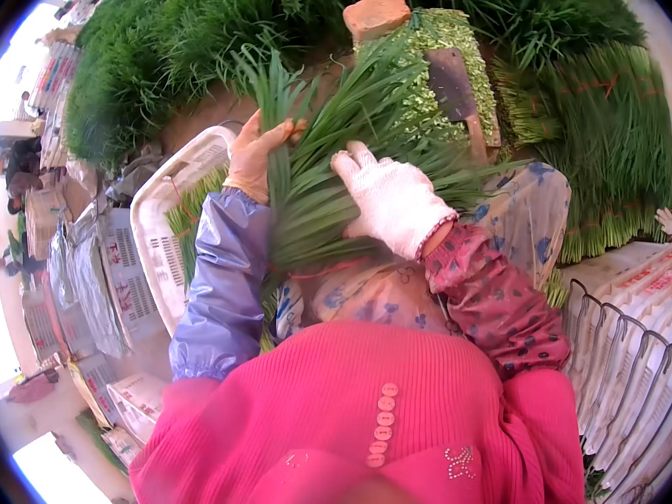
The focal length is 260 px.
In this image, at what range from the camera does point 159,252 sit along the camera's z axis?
0.69m

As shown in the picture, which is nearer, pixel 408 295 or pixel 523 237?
pixel 408 295

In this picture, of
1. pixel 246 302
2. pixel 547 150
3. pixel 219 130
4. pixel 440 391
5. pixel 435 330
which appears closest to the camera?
pixel 440 391

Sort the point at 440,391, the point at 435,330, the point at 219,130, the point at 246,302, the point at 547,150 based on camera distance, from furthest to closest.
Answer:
the point at 547,150, the point at 219,130, the point at 246,302, the point at 435,330, the point at 440,391

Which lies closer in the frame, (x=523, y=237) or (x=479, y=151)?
(x=523, y=237)

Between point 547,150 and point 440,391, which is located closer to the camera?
point 440,391

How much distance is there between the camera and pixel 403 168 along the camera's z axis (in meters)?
0.28

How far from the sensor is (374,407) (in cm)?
17.1

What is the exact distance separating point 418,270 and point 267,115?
0.28m

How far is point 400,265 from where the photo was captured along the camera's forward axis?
321 mm

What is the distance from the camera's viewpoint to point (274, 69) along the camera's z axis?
0.29 meters

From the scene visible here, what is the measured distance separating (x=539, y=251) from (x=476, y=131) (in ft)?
0.93

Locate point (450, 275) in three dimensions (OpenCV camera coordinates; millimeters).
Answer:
(107, 22, 225)

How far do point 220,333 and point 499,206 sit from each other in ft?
1.38

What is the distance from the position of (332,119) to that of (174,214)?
70.4 centimetres

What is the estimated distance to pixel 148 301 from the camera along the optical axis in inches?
35.33

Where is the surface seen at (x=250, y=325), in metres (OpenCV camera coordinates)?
(-0.111, 0.095, 0.310)

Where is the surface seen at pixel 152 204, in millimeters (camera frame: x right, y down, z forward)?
(-625, -157, 704)

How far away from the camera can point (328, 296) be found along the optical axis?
1.075 feet

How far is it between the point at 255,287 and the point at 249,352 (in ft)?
0.29

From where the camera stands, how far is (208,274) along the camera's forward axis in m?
0.29

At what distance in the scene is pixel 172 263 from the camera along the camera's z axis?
2.458 ft

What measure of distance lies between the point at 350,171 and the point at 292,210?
91mm
